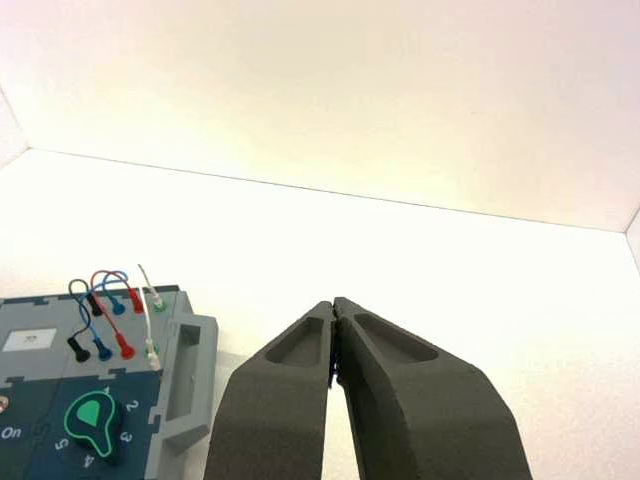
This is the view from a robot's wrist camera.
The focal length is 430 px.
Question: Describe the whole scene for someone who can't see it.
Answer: Two dark gripper fingers reach into a bright, mostly bare white space. At the lower left is a grey and dark blue-green panel with a numbered dial and several coloured cables plugged into it.

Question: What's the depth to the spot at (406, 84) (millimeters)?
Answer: 576mm

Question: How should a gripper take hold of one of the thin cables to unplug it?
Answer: By its plug, pulling straight out

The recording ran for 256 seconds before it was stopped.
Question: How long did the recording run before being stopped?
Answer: It ran for 256 seconds.

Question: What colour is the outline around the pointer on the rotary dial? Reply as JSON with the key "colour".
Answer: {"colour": "green"}

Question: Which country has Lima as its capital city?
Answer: Peru

